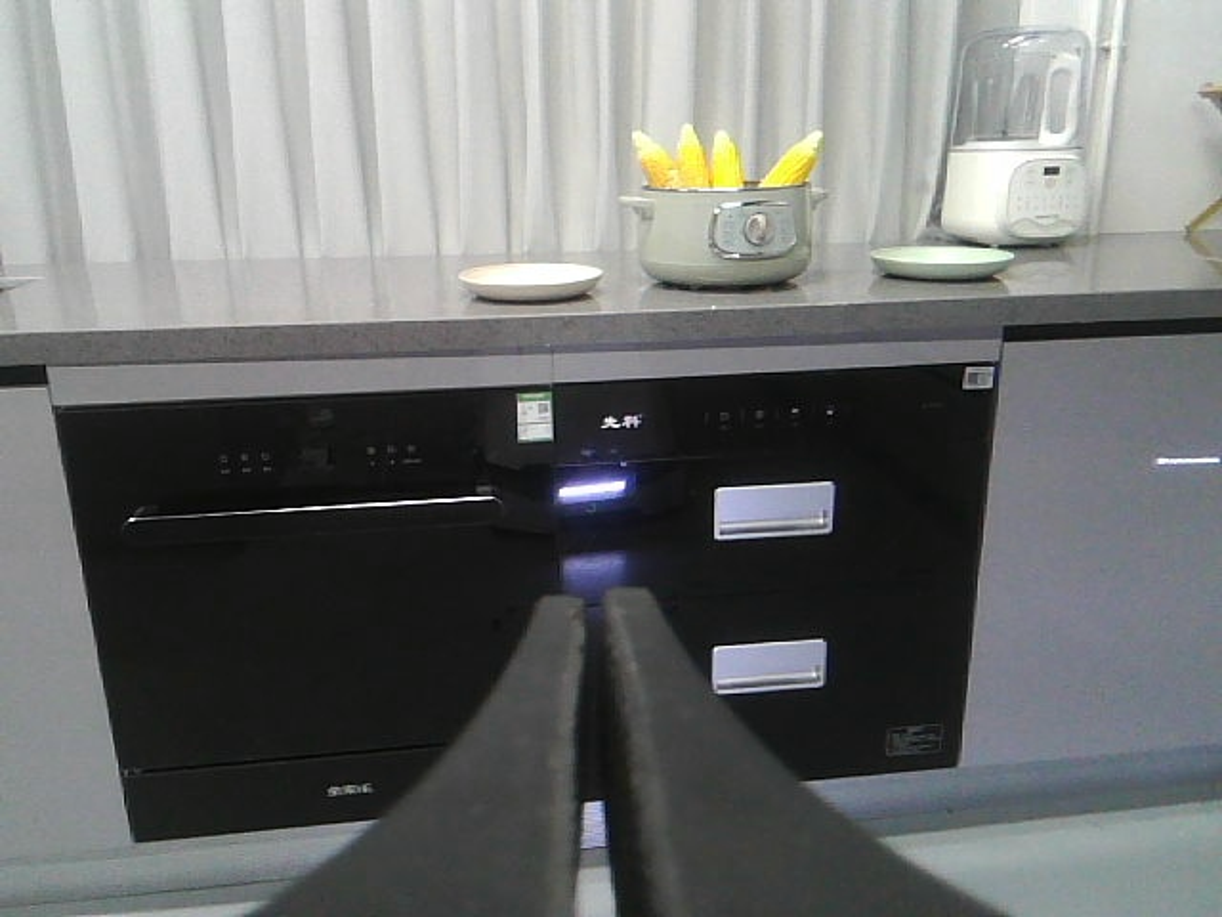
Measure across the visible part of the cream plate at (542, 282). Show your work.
Real size ≈ 17.9 cm
Edges: (461, 282), (598, 282)
Apparent size = 598 − 461 = 137 px
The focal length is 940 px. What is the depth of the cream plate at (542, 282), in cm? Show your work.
Depth = focal length × real size ÷ apparent size = 940 × 17.9 ÷ 137 = 122.8 cm
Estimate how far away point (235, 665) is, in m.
1.206
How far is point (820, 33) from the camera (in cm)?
165.5
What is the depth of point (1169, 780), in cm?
148.3
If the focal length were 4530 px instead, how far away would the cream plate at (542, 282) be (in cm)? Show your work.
Depth = focal length × real size ÷ apparent size = 4530 × 17.9 ÷ 137 = 591.9 cm
